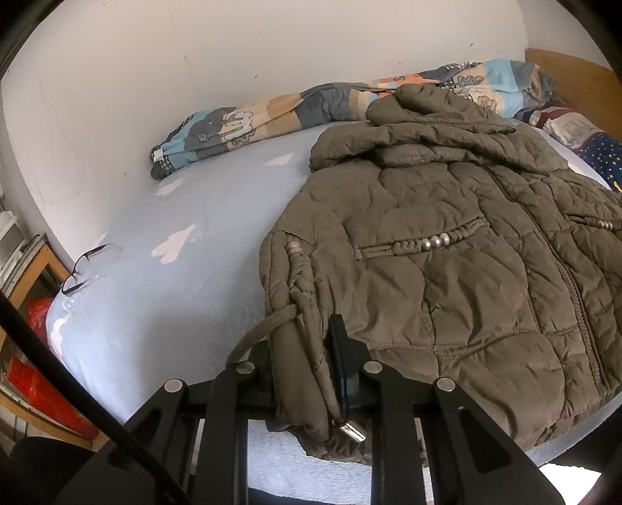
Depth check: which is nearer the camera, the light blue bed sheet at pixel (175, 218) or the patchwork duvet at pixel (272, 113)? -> light blue bed sheet
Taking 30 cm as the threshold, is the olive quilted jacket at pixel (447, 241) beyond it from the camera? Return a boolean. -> false
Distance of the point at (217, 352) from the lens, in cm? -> 19.0
